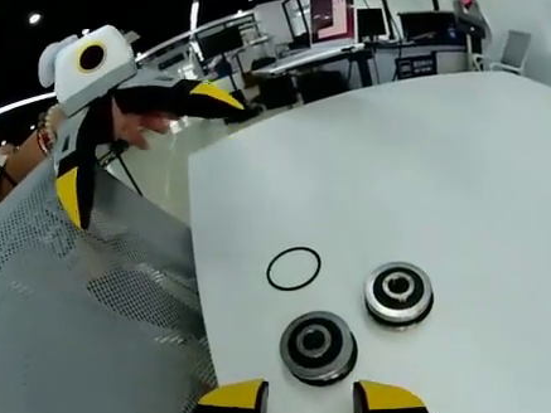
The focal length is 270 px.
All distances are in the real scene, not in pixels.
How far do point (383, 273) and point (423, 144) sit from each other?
234 mm

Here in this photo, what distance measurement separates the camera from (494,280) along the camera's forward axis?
0.435 ft

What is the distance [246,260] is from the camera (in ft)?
0.754

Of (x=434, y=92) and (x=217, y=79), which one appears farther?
(x=217, y=79)

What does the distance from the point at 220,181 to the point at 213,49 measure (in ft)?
10.152

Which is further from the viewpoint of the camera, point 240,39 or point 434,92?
point 240,39

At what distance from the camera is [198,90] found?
193mm

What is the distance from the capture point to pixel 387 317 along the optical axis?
0.130 m

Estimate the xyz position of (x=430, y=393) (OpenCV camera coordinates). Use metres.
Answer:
(0.081, 0.097, 0.097)

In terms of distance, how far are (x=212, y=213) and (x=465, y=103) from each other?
50.1cm

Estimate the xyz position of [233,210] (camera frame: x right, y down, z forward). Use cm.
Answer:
(-4.8, 0.4, 30.2)

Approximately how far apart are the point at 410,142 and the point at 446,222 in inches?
6.42

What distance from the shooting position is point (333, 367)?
11.7 centimetres

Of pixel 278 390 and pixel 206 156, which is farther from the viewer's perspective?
pixel 206 156

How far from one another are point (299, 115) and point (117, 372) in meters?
0.524

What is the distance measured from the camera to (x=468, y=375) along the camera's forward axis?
94 millimetres

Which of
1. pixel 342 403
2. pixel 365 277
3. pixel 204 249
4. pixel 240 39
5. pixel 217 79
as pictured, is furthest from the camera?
pixel 217 79

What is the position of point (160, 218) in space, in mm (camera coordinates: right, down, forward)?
(-139, 10, 301)

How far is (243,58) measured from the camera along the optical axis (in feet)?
10.952

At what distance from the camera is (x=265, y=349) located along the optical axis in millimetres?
155

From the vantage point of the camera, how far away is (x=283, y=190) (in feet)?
0.990

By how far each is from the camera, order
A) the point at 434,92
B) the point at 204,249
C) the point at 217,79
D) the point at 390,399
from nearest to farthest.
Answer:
1. the point at 390,399
2. the point at 204,249
3. the point at 434,92
4. the point at 217,79

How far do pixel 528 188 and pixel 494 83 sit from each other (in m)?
0.596
